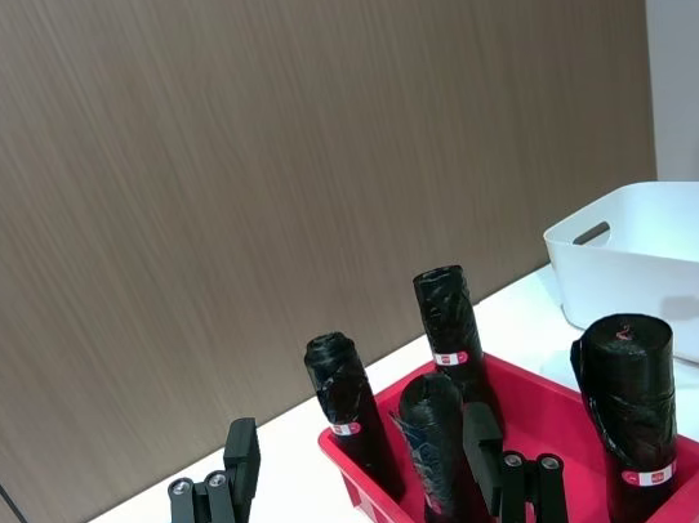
> Depth check: is the point at 383,515 in front of the point at 475,34 from the camera's point of view? Write 1 for yes and 0 for no.
1
> From this vantage point, how far off is the point at 221,159? Roughly is fine.
54 centimeters
> The point at 586,419 farther than the point at 627,338 by? Roughly is fine.
10 centimeters
> Any idea how far the point at 627,338 is from the point at 586,419? Roughly is fine.
13 centimeters
> What depth does the camera see the point at 217,110 at? Roughly is fine.
53 centimeters
